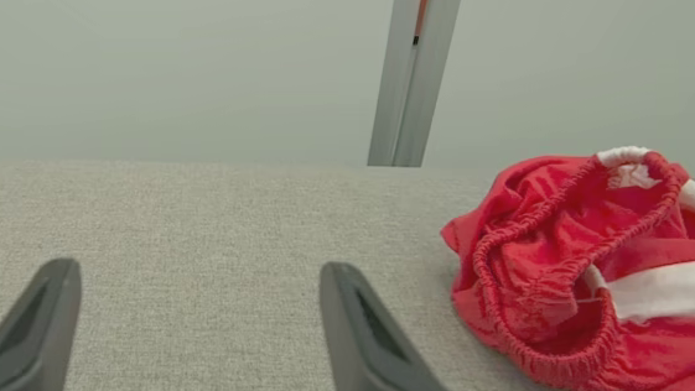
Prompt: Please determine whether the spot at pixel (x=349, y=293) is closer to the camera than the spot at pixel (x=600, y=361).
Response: Yes.

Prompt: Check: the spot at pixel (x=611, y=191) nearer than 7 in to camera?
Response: No.

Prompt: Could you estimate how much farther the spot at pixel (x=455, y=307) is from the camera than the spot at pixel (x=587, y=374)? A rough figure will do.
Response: 2 in.

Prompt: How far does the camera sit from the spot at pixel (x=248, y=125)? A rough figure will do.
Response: 32 in.

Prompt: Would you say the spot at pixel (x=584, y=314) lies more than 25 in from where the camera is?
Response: No.

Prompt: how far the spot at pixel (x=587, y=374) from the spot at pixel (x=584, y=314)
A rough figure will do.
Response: 1 in.

